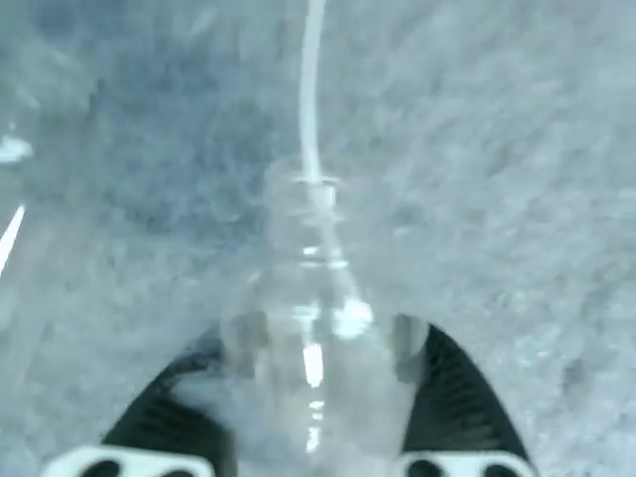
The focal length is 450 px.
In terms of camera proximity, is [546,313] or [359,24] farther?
[546,313]

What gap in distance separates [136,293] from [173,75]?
71mm

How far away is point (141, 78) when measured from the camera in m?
0.127

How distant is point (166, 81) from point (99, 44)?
20 millimetres

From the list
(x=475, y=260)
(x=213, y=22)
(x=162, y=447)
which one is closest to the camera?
(x=162, y=447)

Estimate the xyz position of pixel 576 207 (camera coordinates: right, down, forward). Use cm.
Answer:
(7.8, -1.0, 14.3)

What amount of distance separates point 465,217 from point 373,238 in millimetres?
30

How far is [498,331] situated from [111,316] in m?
0.132

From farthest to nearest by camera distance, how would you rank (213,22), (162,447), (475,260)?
1. (475,260)
2. (213,22)
3. (162,447)

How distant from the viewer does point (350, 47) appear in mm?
126

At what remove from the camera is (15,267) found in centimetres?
14.4

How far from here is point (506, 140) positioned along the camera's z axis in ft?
0.445

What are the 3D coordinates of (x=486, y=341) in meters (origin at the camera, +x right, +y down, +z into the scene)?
(0.055, 0.036, 0.158)

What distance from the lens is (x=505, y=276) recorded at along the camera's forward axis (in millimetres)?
150

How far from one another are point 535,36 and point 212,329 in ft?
0.441

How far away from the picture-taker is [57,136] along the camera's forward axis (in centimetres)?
13.1

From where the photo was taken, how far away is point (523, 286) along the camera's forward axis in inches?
5.94

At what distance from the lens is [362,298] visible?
14.0 cm

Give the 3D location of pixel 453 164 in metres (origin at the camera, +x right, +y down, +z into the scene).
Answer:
(0.038, -0.023, 0.137)

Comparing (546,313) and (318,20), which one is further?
(546,313)

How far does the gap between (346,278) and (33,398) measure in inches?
4.83

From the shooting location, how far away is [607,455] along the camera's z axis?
0.176 meters
